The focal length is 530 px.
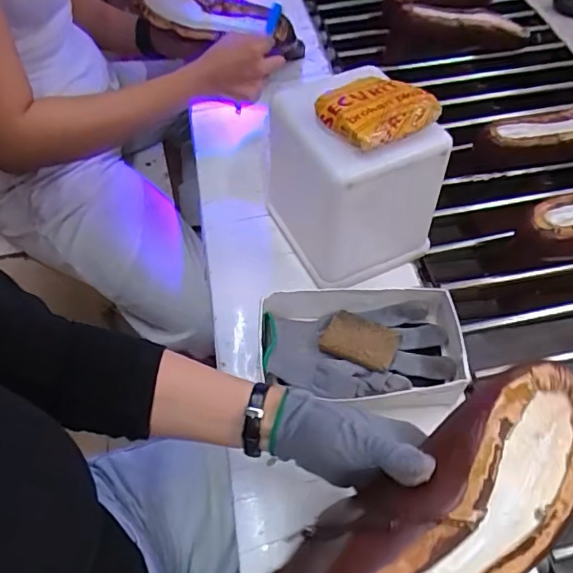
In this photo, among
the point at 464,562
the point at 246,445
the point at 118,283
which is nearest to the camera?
the point at 464,562

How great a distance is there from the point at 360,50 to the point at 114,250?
0.618 m

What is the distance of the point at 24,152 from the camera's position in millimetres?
597

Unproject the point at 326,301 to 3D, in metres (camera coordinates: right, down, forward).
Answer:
(0.040, 0.015, 0.528)

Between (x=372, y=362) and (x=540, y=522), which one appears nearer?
(x=540, y=522)

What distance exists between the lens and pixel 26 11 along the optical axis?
0.721m

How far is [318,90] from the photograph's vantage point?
51.0 cm

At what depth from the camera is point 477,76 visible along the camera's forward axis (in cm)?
96.5

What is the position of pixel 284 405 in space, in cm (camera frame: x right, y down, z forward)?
(-0.1, 9.0, 39.7)

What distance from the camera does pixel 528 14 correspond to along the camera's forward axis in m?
1.087

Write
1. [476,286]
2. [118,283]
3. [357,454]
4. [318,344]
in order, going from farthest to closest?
1. [118,283]
2. [476,286]
3. [318,344]
4. [357,454]

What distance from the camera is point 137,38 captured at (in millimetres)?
848

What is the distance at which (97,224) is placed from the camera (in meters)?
0.766

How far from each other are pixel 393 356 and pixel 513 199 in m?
0.364

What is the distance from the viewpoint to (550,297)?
66.9cm

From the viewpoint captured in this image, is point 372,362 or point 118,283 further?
point 118,283

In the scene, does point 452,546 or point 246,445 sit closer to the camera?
point 452,546

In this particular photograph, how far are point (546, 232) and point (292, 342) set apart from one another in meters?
0.335

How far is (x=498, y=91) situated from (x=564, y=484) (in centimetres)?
79.2

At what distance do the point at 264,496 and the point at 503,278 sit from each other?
39.3cm

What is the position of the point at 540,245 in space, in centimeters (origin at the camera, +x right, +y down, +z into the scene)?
(30.1, -4.9, 62.5)

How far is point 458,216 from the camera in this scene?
2.345 feet

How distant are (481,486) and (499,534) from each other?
0.092 feet
